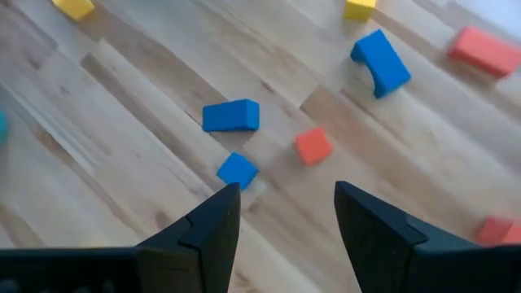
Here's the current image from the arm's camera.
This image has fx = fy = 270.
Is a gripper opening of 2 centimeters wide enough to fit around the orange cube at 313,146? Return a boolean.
False

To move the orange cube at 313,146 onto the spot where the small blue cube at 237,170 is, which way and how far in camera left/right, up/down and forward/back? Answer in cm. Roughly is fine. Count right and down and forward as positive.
-8, 2, 1

